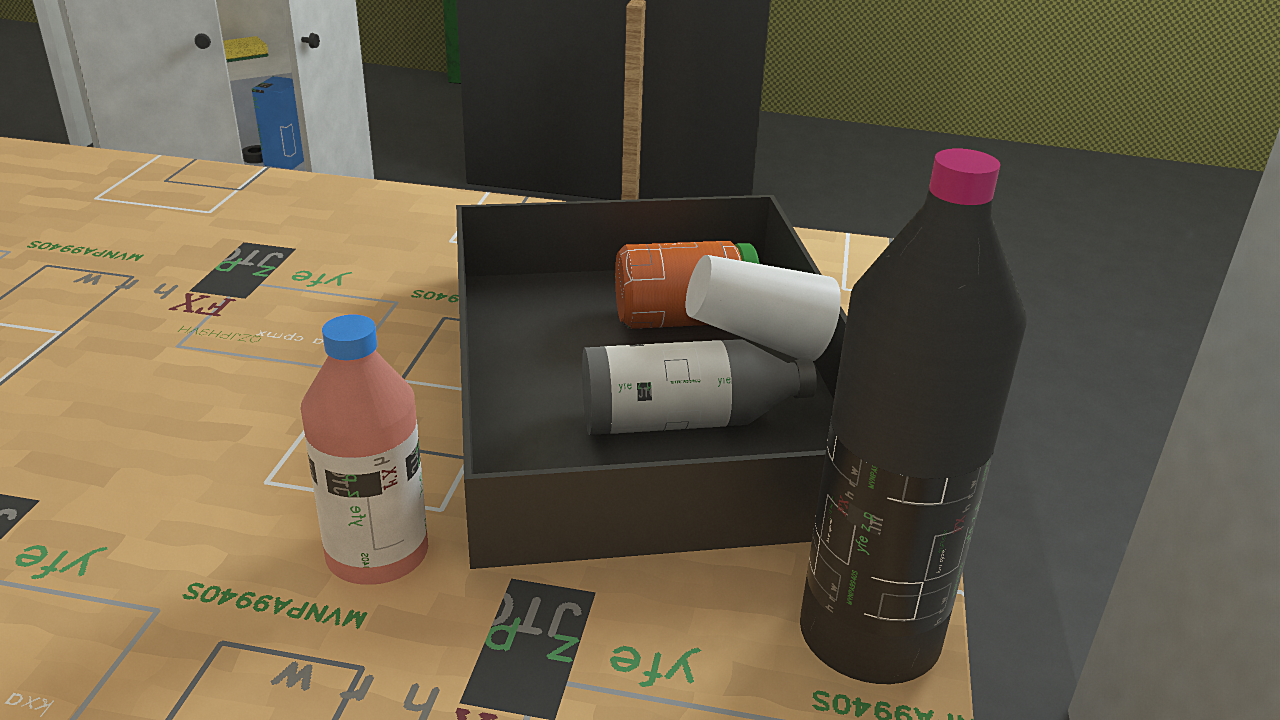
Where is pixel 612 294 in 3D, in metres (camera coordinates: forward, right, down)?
(1.026, -0.026, -0.061)

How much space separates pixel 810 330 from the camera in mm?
837

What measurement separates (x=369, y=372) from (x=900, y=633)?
13.41 inches

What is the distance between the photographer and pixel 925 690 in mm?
647

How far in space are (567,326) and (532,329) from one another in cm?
3.1

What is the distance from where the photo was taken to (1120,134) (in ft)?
10.33

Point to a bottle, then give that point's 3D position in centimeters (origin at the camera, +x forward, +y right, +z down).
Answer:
(913,431), at (55.2, 13.7, 3.6)

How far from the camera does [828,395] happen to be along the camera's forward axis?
2.944 ft

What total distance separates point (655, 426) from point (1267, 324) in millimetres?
593

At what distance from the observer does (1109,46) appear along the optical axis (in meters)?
3.03

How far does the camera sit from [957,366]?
1.735 feet

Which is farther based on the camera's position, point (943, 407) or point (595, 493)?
point (595, 493)

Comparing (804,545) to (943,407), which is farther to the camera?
(804,545)

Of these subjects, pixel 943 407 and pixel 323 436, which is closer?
pixel 943 407

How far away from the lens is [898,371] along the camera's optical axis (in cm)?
53.9

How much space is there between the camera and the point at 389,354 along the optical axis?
0.93 meters

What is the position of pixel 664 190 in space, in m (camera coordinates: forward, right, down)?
(2.748, 0.061, -0.423)

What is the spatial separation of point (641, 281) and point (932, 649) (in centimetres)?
40.5
